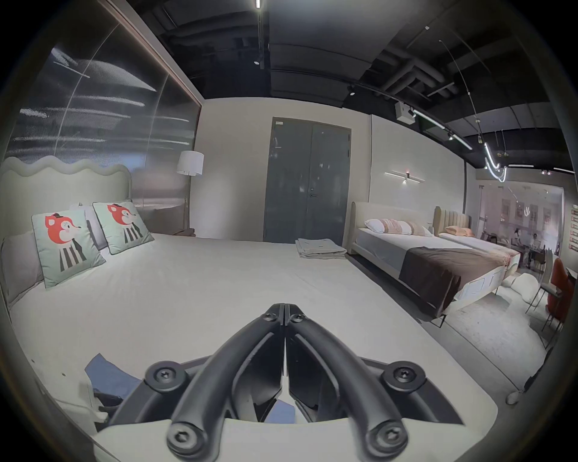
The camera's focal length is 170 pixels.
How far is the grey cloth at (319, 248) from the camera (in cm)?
111.6
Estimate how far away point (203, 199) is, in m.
2.692
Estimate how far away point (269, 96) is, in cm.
246.8
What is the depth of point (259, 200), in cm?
279.8
